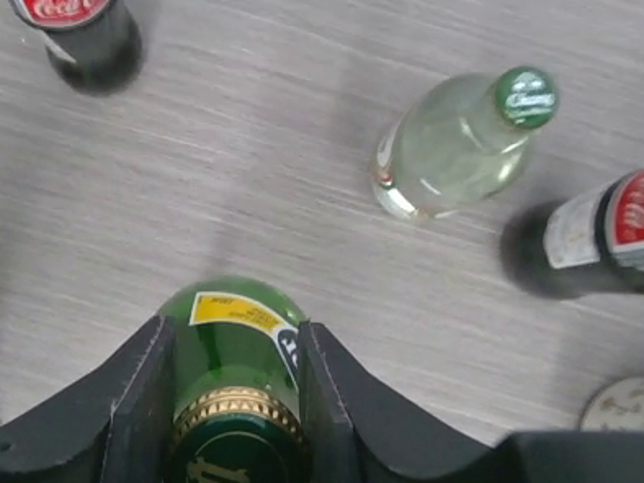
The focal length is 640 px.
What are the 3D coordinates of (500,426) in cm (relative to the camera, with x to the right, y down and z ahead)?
(11.6, 12.2, 43.3)

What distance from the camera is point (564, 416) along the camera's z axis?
441mm

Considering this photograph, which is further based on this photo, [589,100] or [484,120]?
[589,100]

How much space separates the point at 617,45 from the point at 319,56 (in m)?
0.212

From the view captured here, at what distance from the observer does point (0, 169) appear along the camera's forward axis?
1.301ft

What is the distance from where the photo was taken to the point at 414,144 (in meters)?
0.333

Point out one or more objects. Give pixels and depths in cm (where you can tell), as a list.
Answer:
- gold-trimmed green cap [236, 472]: 10.2 cm
- clear bottle [456, 154]

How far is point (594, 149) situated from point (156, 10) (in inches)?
12.39

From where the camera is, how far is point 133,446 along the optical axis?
0.238ft

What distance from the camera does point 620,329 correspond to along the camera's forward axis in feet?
1.487

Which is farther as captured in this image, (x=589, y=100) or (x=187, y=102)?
(x=589, y=100)

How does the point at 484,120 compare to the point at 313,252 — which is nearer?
the point at 484,120

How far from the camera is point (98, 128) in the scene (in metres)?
0.410

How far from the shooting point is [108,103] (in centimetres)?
41.3

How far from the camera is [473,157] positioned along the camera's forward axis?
0.309 meters

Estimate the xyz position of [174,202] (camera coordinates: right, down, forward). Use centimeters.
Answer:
(-9.7, -2.6, 41.3)

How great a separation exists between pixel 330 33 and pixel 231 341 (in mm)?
354

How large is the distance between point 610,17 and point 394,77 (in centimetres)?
16.3
